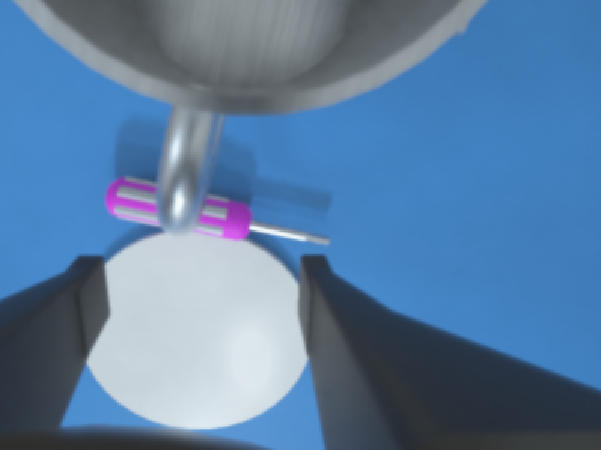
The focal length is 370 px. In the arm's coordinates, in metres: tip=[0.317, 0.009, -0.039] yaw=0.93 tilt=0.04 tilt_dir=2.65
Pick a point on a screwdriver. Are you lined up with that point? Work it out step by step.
Screwdriver: at (214, 218)
Going straight down, the gripper lands at: (216, 222)
Error right in the picture ≈ -0.001 m
Error up in the picture ≈ 0.001 m
Picture right, in the arm's axes = (cos(yaw), sin(yaw)) = (cos(0.93), sin(0.93)) = (0.598, 0.802)
Picture up, in the arm's axes = (-sin(yaw), cos(yaw)) = (-0.802, 0.598)
Move = error right * picture right + error up * picture up = -0.001 * (0.598, 0.802) + 0.001 * (-0.802, 0.598) = (-0.001, 0.000) m
New position = tip + move = (0.317, 0.009) + (-0.001, 0.000) = (0.316, 0.009) m
Length of the move = sqrt((-0.001)^2 + 0.000^2) = 0.001 m
Lined up (within 0.02 m)? 0.001 < 0.02, so yes
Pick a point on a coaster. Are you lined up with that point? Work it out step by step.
Coaster: at (199, 330)
Going straight down, the gripper lands at: (216, 222)
Error right in the picture ≈ -0.009 m
Error up in the picture ≈ -0.057 m
Picture right, in the arm's axes = (cos(yaw), sin(yaw)) = (cos(0.93), sin(0.93)) = (0.598, 0.802)
Picture up, in the arm's axes = (-sin(yaw), cos(yaw)) = (-0.802, 0.598)
Move = error right * picture right + error up * picture up = -0.009 * (0.598, 0.802) + (-0.057) * (-0.802, 0.598) = (0.040, -0.041) m
New position = tip + move = (0.317, 0.009) + (0.040, -0.041) = (0.357, -0.032) m
Length of the move = sqrt(0.040^2 + (-0.041)^2) = 0.057 m
Lined up (within 0.02 m)? 0.057 >= 0.02, so no
